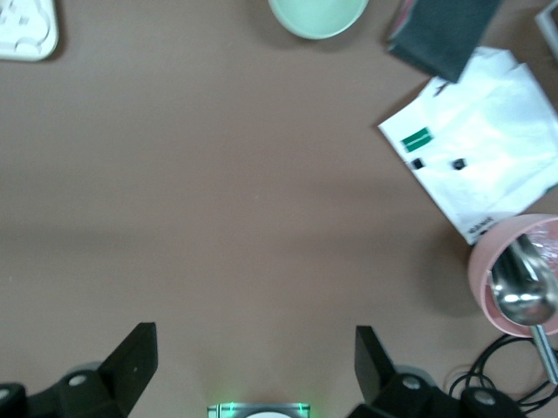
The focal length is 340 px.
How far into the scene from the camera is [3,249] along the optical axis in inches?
20.34

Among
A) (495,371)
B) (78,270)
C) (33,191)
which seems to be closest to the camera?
(33,191)

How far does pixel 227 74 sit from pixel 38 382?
625 millimetres

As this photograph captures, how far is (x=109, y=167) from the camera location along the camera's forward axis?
489 millimetres

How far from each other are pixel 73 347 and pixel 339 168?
545 mm

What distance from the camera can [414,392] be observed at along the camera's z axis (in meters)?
0.099

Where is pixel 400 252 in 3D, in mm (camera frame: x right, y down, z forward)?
(200, 70, 565)

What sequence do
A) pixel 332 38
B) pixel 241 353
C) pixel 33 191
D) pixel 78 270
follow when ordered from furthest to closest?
pixel 241 353 → pixel 78 270 → pixel 33 191 → pixel 332 38

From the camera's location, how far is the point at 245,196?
1.696ft

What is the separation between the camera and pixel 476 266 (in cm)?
51.3

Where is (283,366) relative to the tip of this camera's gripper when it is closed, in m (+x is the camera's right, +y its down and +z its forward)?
(0.015, 0.229, 0.457)

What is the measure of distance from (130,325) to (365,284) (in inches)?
16.10

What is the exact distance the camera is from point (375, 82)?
0.478 m

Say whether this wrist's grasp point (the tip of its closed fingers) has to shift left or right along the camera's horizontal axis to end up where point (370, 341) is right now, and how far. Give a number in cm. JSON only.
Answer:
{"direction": "right", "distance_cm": 4.5}

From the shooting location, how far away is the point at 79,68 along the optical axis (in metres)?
0.447

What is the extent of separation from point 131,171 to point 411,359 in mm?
595

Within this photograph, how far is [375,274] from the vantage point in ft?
1.885

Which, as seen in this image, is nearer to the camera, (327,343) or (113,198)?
(113,198)

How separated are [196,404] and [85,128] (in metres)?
0.524

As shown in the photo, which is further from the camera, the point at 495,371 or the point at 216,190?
the point at 495,371

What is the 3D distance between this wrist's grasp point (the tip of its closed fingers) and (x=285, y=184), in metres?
0.366

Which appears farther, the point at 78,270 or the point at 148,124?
the point at 78,270

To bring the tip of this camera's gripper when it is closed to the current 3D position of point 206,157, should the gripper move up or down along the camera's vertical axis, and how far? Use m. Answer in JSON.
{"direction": "up", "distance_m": 0.138}

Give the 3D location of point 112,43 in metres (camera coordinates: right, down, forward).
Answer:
(-0.223, -0.221, 0.440)

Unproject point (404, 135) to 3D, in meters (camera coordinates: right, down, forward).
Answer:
(0.181, -0.111, 0.495)

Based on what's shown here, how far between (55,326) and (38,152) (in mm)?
293

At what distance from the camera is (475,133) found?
0.505 m
